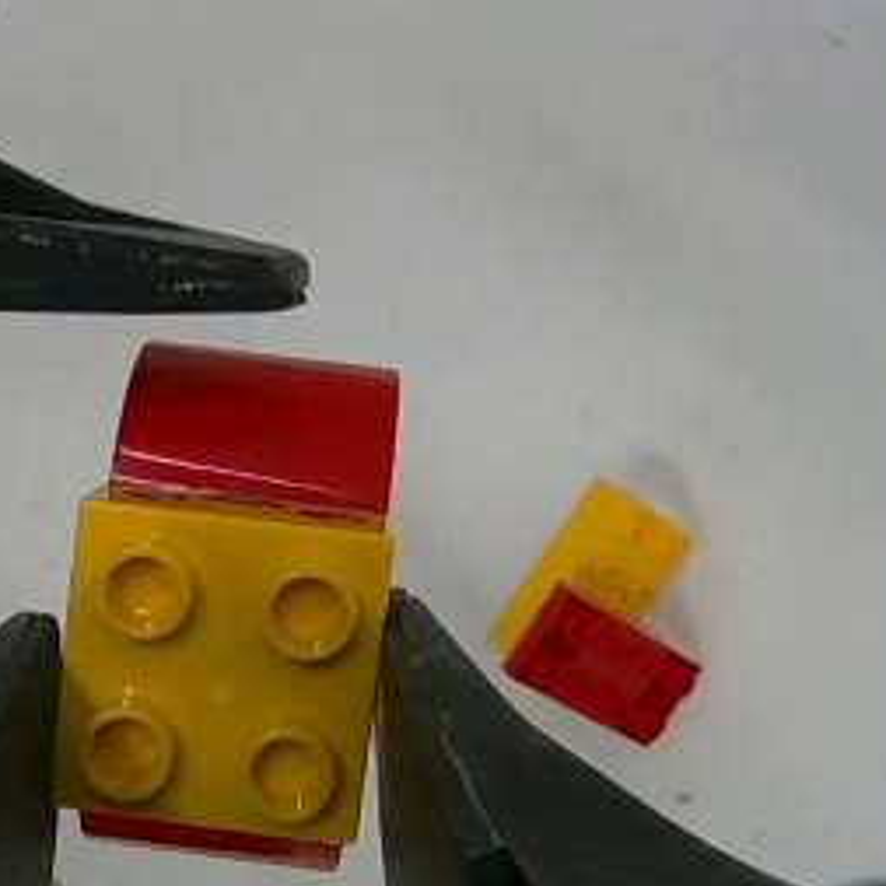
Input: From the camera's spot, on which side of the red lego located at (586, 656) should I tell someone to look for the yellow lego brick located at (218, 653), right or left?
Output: left
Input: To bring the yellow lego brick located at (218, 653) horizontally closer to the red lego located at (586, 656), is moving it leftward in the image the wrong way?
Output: yes
